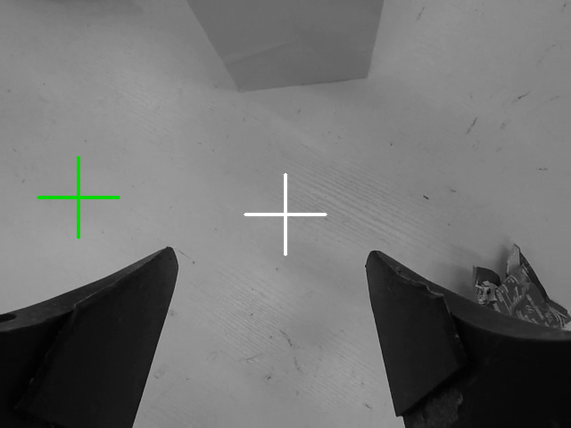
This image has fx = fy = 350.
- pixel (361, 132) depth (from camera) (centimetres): 28.9
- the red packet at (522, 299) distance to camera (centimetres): 24.2
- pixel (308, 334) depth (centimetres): 28.6
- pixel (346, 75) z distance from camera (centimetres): 28.5
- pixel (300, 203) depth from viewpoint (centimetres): 29.3
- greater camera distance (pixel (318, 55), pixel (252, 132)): pixel (252, 132)
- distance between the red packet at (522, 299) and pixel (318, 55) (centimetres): 22.7
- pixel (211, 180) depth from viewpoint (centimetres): 30.3
